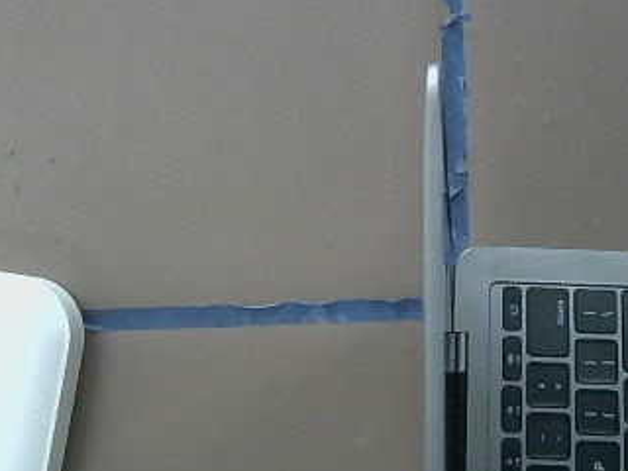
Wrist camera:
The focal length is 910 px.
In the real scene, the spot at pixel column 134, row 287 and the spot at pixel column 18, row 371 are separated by 6.0 cm, point to point.
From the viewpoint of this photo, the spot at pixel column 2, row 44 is 44.9 cm away.
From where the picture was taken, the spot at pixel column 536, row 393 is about 34.4 cm away.
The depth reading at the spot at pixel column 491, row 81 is 39.5 cm.
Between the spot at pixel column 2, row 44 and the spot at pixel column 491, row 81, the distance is 23.4 cm.
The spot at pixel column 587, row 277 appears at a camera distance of 35.5 cm.
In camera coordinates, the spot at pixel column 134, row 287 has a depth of 41.8 cm.
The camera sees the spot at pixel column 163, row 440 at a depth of 40.4 cm.
